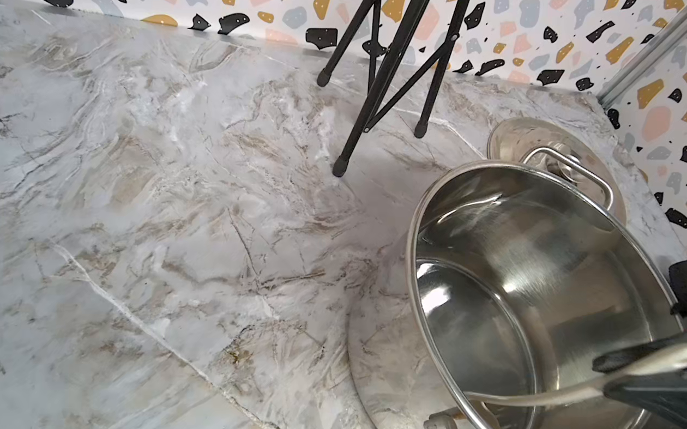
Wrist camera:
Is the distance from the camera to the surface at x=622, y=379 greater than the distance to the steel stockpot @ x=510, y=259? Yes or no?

No.

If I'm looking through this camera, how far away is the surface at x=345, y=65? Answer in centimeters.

65

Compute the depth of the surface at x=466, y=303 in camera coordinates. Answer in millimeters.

469

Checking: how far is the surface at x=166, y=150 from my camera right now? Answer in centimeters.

45

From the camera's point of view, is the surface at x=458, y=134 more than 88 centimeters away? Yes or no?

No.

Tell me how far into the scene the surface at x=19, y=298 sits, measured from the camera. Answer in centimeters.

31

